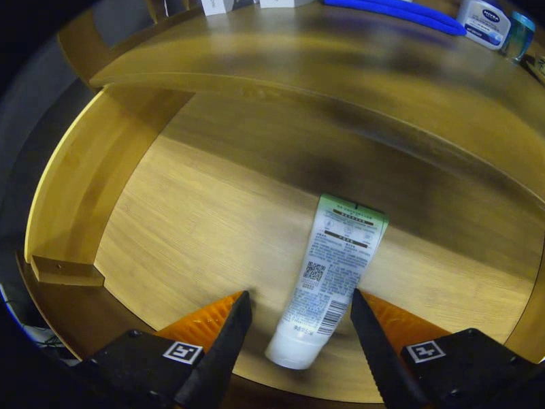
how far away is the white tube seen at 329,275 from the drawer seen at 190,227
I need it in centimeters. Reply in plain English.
12cm or so.

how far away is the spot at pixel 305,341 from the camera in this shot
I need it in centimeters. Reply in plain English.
Approximately 12cm.

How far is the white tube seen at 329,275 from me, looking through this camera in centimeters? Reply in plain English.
14cm or so.

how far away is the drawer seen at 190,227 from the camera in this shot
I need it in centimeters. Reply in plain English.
About 18cm from the camera.

